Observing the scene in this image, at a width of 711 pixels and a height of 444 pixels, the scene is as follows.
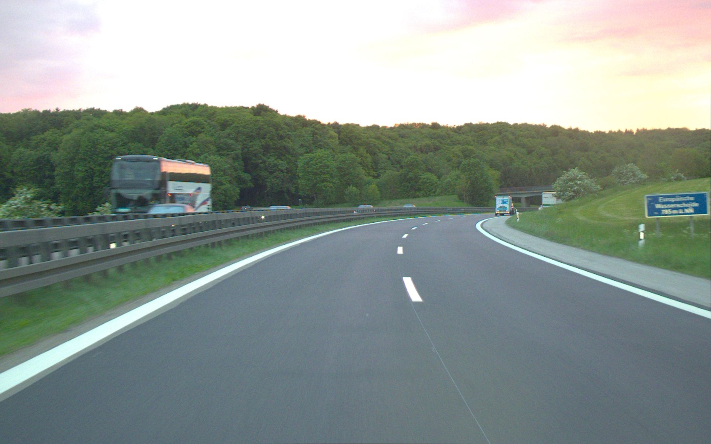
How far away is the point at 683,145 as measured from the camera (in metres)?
40.2

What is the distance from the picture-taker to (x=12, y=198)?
76.2 metres

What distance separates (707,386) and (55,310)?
8605mm

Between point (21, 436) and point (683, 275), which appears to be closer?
point (21, 436)

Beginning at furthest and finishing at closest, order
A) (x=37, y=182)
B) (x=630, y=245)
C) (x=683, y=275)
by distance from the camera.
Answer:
(x=37, y=182) → (x=630, y=245) → (x=683, y=275)

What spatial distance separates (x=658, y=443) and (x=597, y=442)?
40 centimetres

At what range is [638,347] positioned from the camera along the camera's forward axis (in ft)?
43.8

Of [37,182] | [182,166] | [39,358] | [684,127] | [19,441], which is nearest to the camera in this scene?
[19,441]

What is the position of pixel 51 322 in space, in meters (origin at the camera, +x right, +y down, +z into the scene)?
(-3.45, 1.19, 14.52)

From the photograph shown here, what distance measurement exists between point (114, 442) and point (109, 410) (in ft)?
4.19

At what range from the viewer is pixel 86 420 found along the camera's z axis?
8.65 m

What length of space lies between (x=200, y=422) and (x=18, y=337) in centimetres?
489

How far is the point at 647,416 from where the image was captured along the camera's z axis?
909cm

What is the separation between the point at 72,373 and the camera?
1110cm

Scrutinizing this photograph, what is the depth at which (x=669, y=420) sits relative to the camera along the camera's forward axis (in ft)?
29.2

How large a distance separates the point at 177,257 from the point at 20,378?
56.6ft

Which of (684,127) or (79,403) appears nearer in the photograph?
(79,403)

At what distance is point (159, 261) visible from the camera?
2547 cm

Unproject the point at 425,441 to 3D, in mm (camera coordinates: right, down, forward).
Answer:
(456, 1408, 8016)

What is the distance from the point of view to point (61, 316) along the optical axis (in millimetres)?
15255

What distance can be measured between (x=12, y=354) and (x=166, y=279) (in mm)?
9891

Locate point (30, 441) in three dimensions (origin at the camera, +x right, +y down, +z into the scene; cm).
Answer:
(-202, 139, 793)

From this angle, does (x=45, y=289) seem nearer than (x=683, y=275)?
Yes
